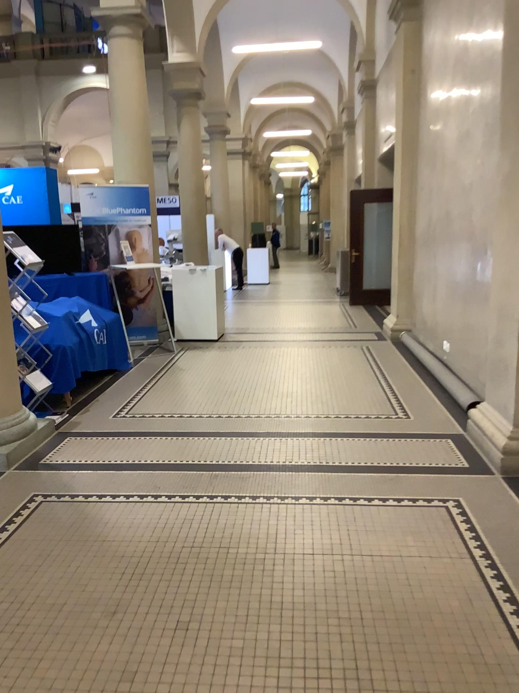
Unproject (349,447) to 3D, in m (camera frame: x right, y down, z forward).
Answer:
(0.61, 0.73, 3.85)

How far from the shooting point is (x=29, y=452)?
3.82 metres

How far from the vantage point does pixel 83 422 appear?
4395 mm

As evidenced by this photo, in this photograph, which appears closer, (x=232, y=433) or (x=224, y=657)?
(x=224, y=657)

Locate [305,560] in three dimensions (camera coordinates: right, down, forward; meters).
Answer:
(0.21, 0.99, 2.55)

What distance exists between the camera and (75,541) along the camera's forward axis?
2.74m

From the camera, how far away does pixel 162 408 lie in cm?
469

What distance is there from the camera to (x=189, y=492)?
3.25 meters

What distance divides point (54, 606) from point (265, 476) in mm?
1466

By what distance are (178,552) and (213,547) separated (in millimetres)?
164

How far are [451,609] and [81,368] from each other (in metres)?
3.67

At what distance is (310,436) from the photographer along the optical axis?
13.3ft

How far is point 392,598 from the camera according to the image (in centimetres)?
228

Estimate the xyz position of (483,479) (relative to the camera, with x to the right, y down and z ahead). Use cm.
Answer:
(131, 81, 332)

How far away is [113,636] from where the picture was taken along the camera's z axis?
211cm

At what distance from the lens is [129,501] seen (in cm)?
315

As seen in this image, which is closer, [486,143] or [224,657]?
[224,657]

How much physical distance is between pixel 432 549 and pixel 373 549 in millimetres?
269

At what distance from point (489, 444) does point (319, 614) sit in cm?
206

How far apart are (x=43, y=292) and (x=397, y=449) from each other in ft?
9.98
